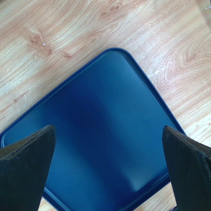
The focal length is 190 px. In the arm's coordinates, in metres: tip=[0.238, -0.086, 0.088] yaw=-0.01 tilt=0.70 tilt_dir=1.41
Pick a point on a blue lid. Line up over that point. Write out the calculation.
Blue lid: at (87, 88)
Where the gripper would land: (100, 110)
Offset right in the picture ~ -0.016 m
Offset up in the picture ~ 0.027 m
Picture right, in the arm's axes = (cos(yaw), sin(yaw)) = (cos(-0.01), sin(-0.01)) = (1.000, -0.010)
Picture up, in the arm's axes = (-sin(yaw), cos(yaw)) = (0.010, 1.000)
Move = offset right * picture right + offset up * picture up = -0.016 * (1.000, -0.010) + 0.027 * (0.010, 1.000) = (-0.016, 0.027) m
New position = tip + move = (0.238, -0.086) + (-0.016, 0.027) = (0.222, -0.059) m
Length of the move = sqrt((-0.016)**2 + 0.027**2) = 0.031 m
Already lined up (within 0.02 m)? 0.031 >= 0.02, so no
